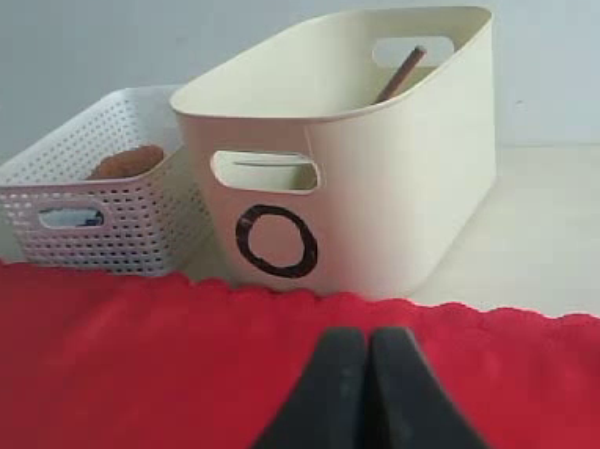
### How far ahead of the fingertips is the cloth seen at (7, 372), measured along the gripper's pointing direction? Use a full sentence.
The along-axis distance from the fingertips to the cloth seen at (7, 372) works out to 296 mm.

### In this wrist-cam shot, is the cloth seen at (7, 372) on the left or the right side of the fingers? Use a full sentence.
The side of the gripper that the cloth seen at (7, 372) is on is the left.

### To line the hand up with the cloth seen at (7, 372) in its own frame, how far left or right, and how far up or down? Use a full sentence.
The in-plane displacement from the gripper axis to the cloth seen at (7, 372) amounts to 208 mm to the left and 204 mm down.

